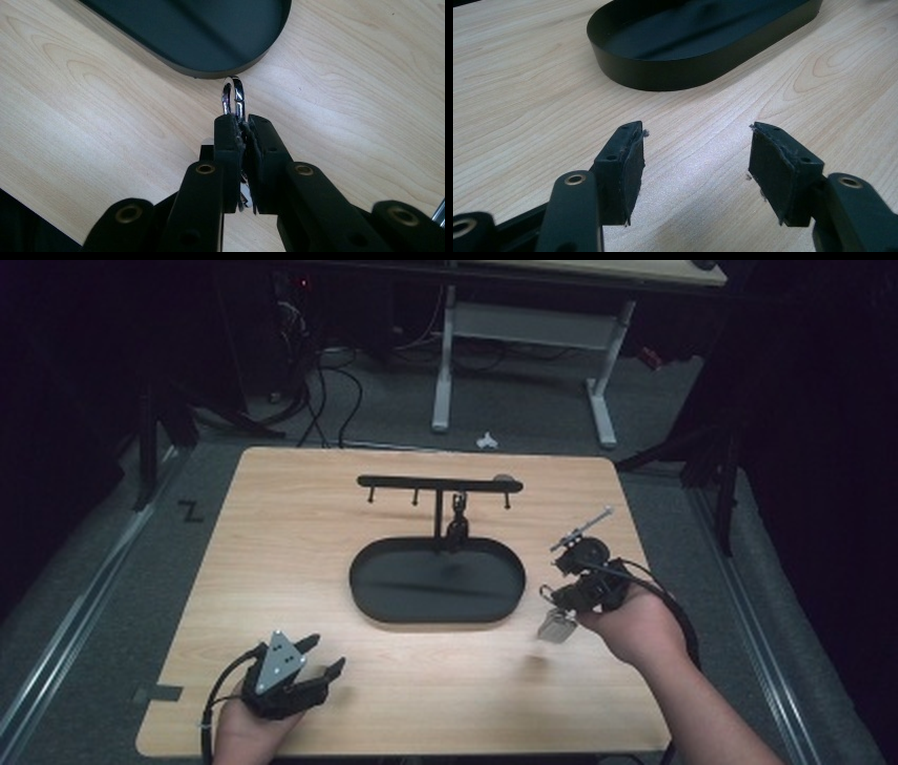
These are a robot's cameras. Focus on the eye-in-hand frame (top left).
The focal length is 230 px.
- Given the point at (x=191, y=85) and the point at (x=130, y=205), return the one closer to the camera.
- The point at (x=130, y=205) is nearer the lens.
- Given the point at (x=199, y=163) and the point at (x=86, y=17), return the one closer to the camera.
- The point at (x=199, y=163) is nearer the lens.
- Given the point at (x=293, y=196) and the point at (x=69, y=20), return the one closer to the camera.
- The point at (x=293, y=196) is nearer the lens.
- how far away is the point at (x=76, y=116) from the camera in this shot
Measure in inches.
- Roughly 9.0 inches.
